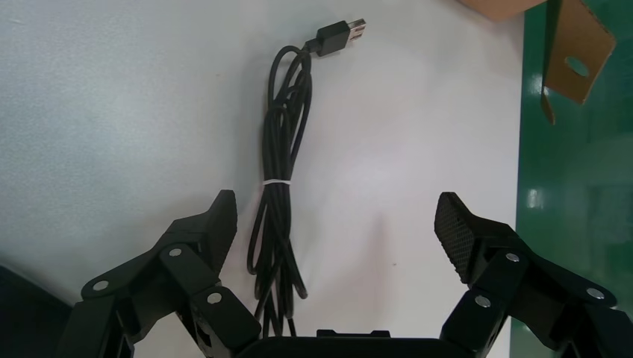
- For a two-finger grasp, how wide is the USB plug? Report lengths in inches. Reply in plain English.
- The true width of the USB plug is 0.6 in.
- how far away is the USB plug from the camera in this shot
Report lengths in inches. Reply in plain English.
- From the lens, the USB plug is about 7.1 in away.
